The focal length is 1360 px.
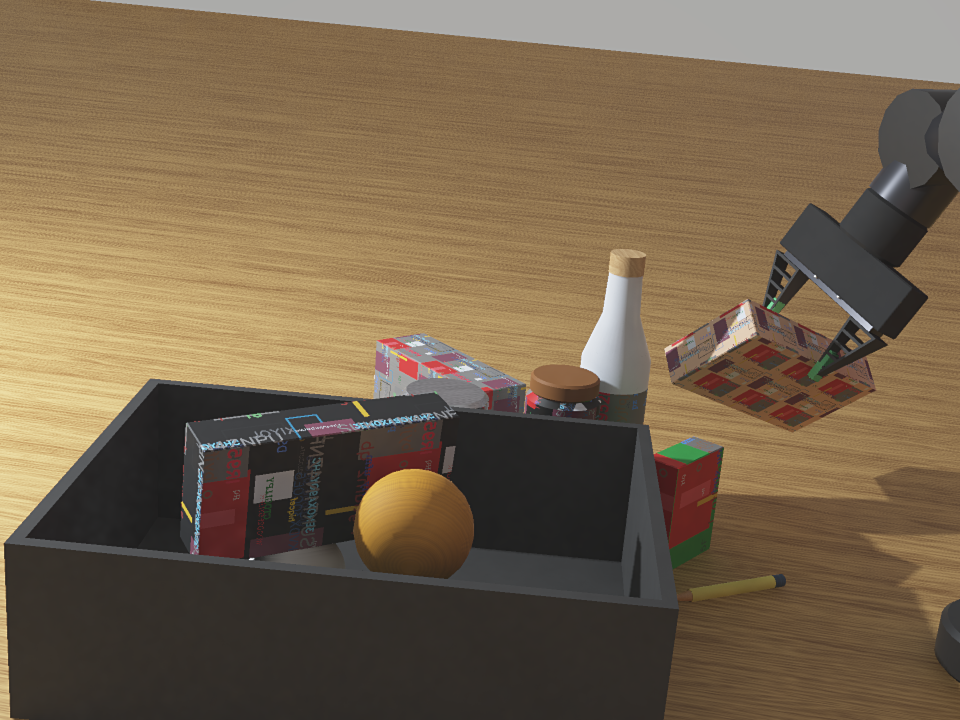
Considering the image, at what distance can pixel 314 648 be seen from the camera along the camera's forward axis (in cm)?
81.5

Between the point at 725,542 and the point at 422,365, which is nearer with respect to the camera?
the point at 725,542

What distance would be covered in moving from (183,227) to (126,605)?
132.5cm

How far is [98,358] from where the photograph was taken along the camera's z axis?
1481mm

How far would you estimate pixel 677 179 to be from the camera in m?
2.776

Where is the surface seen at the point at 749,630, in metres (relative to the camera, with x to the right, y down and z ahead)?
(0.202, 0.203, 1.020)

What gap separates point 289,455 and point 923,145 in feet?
1.932

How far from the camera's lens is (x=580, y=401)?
110.7 centimetres

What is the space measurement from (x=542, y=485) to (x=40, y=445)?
0.479 m

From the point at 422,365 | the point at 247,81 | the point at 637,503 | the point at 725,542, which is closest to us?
the point at 637,503

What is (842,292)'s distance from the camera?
1.174 m

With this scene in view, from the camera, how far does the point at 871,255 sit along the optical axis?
1.162 m

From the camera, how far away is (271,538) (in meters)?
0.921

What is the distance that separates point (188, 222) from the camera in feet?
6.895

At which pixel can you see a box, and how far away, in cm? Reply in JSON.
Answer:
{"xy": [303, 471], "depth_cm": 90.7}

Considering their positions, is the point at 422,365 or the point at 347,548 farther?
the point at 422,365

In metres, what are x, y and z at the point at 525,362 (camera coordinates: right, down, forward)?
(0.053, 0.003, 1.581)

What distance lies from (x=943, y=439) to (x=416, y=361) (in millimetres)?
584
